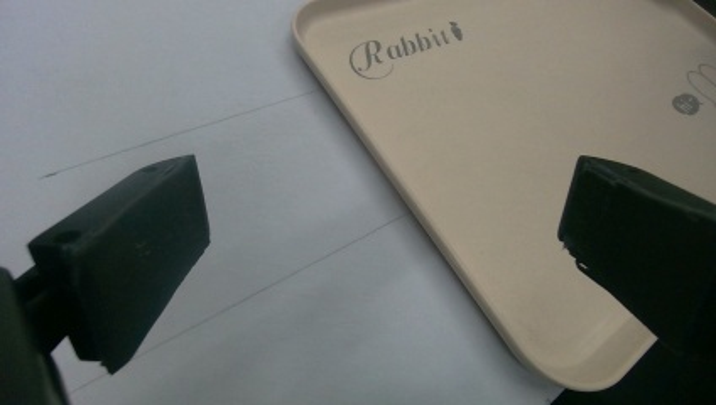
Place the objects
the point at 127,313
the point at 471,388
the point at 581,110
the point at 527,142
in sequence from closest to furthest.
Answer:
the point at 127,313 < the point at 471,388 < the point at 527,142 < the point at 581,110

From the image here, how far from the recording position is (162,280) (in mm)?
75

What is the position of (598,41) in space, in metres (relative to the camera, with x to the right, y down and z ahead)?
(0.200, -0.134, 0.302)

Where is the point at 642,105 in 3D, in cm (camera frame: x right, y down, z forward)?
(21.4, -7.3, 27.4)

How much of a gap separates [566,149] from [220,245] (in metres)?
0.217

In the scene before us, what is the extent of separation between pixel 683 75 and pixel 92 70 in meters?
0.427

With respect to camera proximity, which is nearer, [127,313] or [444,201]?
[127,313]

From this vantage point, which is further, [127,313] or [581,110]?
[581,110]

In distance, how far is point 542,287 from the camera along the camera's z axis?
0.617 feet

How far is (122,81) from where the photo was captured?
0.193 meters

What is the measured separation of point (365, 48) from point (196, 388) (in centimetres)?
21.2

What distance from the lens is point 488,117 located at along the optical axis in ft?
0.773

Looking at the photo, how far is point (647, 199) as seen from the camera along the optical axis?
68 mm

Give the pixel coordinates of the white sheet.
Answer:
(169, 83)

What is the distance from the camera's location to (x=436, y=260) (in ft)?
0.604

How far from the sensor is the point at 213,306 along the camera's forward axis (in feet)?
0.501

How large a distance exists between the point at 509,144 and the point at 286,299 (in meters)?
0.163

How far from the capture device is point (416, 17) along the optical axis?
0.267m
